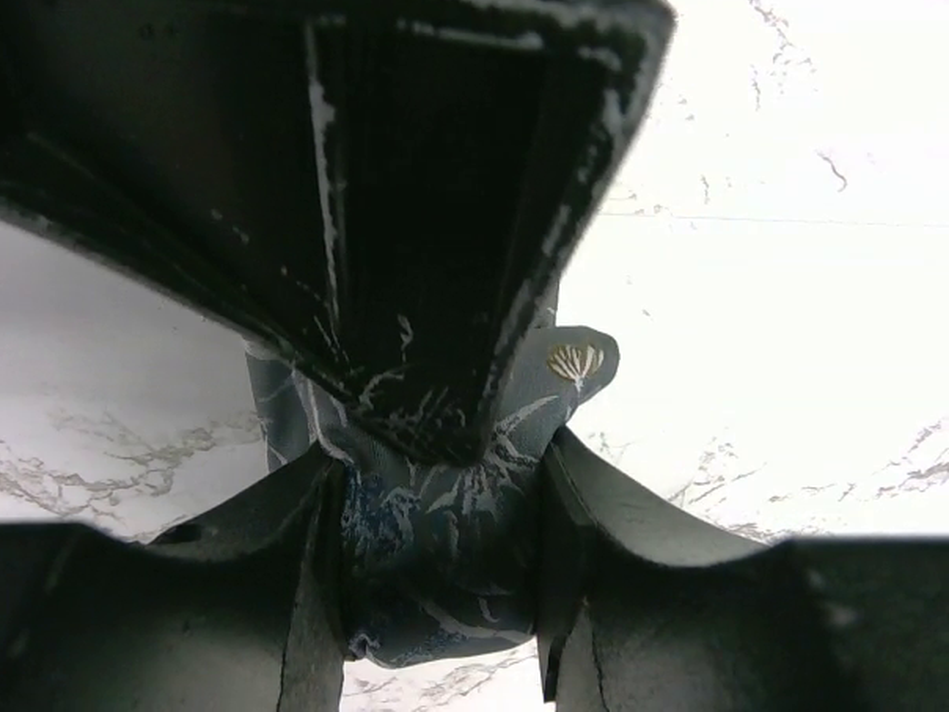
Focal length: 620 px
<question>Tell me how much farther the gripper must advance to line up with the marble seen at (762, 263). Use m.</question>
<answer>Looks like 0.040 m.</answer>
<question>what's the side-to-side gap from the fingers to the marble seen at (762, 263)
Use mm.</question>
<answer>Just about 85 mm to the right.</answer>
